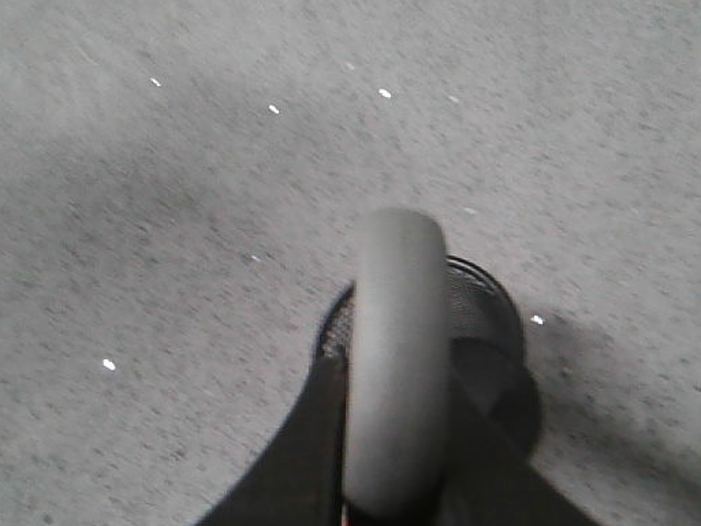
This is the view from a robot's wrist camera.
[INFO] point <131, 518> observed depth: 0.395m
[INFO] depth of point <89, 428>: 0.433m
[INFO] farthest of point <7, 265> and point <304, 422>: Point <7, 265>
